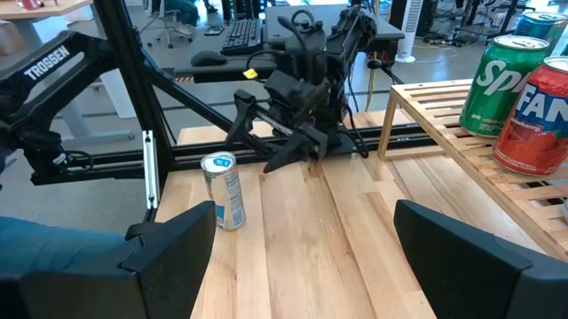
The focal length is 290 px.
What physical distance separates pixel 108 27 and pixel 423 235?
0.529 metres

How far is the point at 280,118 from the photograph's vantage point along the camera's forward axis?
18.35 inches

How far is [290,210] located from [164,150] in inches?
11.42

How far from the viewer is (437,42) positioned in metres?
3.856

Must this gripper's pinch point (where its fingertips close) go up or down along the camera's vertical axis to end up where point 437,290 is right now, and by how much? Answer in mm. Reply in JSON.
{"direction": "down", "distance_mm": 19}

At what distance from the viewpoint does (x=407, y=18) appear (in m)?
3.197

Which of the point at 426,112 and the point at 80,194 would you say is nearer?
the point at 426,112

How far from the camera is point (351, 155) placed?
0.651m

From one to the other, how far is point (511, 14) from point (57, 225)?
5.065 meters

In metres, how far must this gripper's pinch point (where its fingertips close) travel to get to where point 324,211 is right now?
0.424

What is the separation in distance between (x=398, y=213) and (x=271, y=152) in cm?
53.2

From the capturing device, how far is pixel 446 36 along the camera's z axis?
3800 mm

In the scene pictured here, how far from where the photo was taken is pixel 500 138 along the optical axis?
0.345 metres

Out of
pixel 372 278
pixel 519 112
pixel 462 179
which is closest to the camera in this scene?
pixel 519 112

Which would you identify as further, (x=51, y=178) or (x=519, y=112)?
(x=51, y=178)

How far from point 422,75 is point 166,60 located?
9.514 feet

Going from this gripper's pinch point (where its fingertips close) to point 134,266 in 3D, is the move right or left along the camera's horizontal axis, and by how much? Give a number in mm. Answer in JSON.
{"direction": "left", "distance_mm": 41}

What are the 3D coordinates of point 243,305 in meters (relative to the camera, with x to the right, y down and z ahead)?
(-0.052, 0.199, 0.393)

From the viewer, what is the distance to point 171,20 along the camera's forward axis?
394.5cm

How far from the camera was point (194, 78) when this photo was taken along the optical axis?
967 mm

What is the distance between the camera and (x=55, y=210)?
163.9 centimetres

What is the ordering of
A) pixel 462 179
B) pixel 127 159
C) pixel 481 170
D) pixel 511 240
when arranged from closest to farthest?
pixel 481 170
pixel 511 240
pixel 462 179
pixel 127 159

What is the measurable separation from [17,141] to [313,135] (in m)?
0.555

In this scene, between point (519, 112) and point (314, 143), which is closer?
point (519, 112)

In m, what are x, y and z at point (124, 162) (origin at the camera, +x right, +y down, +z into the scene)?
(-0.351, 0.003, 0.639)

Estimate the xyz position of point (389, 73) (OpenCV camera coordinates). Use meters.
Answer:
(1.101, -0.892, 2.915)

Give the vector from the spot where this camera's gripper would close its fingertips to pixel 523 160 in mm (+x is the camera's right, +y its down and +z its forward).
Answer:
(267, -19, 216)
